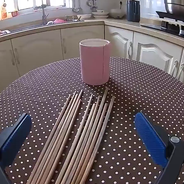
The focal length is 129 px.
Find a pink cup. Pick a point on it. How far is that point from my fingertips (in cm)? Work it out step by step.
Where the fingertips would meet: pixel (84, 112), depth ~ 12.9 cm
Pink cup: pixel (95, 62), depth ~ 32.8 cm
Forward = object depth - fingertip depth = 32.8 - 12.9 = 19.9 cm
Right of the fingertips ~ 2.9 cm
Down from the fingertips ~ -7.3 cm
Straight-line distance = sqrt(forward**2 + right**2 + down**2) = sqrt(19.9**2 + 2.9**2 + (-7.3)**2) = 21.4 cm
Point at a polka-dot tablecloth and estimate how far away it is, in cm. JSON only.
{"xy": [145, 107], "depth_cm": 26.6}
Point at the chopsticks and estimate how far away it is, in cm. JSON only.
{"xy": [74, 142], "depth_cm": 19.8}
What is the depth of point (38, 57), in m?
1.078
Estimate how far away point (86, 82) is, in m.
0.367
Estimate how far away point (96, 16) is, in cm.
154.0
